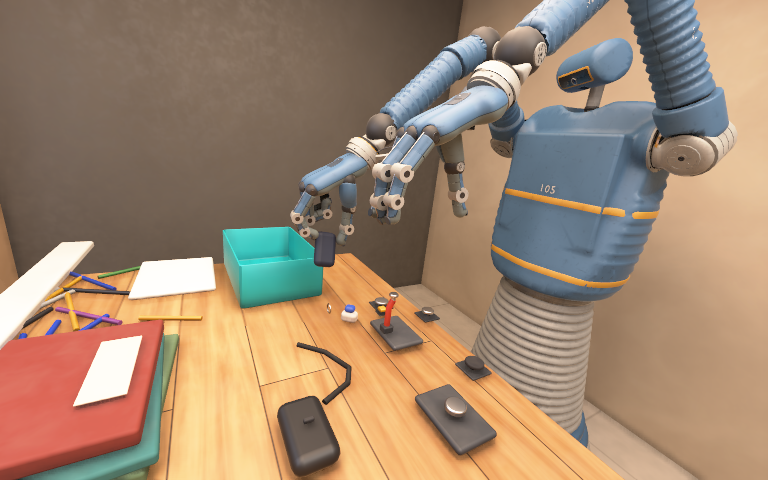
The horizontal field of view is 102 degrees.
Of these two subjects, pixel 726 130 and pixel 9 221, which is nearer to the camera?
pixel 726 130

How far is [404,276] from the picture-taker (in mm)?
2823

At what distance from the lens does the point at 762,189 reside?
3.685 feet

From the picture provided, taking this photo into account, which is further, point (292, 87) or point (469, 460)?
point (292, 87)

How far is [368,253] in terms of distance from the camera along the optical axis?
8.403ft

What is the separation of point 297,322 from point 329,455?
1.358 ft

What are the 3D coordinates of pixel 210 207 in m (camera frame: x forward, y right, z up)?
(1.905, -1.051, 0.197)

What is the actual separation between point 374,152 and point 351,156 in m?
0.058

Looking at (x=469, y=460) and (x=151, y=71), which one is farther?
(x=151, y=71)

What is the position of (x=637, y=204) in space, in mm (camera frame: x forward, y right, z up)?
(878, 707, 99)

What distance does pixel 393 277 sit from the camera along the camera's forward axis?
9.068 ft

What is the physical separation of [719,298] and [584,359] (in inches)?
25.40

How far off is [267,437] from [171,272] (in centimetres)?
73.1

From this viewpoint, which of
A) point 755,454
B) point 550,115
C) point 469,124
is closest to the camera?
point 469,124

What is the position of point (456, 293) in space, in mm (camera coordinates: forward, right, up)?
(2536, 584, -431)

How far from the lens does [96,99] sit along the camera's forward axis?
152.7 centimetres

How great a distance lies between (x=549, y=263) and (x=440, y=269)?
1686 millimetres

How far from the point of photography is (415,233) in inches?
107.79

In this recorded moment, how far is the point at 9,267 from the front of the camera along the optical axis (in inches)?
59.60

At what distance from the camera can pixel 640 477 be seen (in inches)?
50.96

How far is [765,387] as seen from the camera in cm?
114.1

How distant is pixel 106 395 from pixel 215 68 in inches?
70.32

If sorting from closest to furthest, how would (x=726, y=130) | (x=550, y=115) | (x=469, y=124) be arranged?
(x=469, y=124), (x=726, y=130), (x=550, y=115)
